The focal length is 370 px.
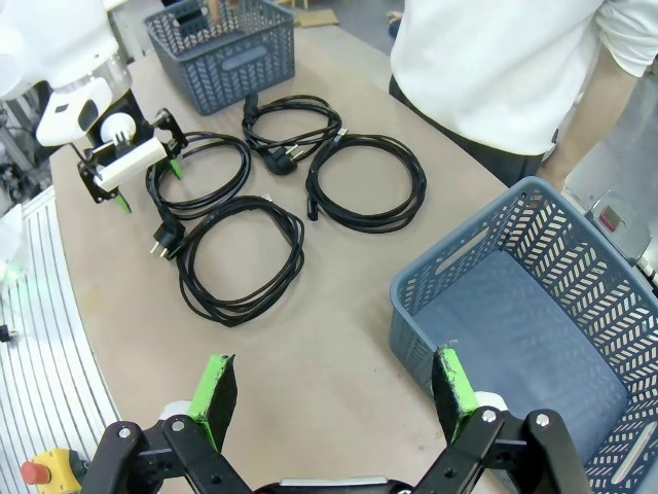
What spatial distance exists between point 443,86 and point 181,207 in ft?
1.400

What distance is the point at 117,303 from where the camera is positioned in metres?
0.432

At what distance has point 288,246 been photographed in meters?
0.465

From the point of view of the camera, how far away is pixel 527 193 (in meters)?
0.357

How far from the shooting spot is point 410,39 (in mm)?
507

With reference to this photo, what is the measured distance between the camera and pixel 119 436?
0.081 m

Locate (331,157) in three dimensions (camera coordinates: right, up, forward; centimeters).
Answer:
(0.3, 14.2, 53.8)

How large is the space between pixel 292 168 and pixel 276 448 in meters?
0.362

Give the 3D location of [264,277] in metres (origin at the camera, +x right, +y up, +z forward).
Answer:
(-0.078, -0.027, 0.444)

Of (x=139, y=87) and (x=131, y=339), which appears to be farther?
(x=139, y=87)

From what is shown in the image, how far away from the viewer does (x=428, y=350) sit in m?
0.278

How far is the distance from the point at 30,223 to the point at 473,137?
97.2 centimetres

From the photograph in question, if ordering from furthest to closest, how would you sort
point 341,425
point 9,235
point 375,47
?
point 375,47 → point 9,235 → point 341,425

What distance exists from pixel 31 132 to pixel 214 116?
6.212 ft

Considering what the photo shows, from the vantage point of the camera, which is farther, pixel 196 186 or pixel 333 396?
pixel 196 186

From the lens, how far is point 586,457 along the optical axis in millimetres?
305

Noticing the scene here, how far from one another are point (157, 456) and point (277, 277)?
13.27 inches

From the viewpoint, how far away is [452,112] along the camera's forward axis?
0.522 meters

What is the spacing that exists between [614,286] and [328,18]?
3.261 metres

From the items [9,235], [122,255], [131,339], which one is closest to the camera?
[131,339]

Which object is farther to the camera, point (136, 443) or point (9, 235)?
point (9, 235)

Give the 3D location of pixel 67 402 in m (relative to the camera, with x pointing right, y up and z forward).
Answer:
(-0.453, -0.256, 0.493)

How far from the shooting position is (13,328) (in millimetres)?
563
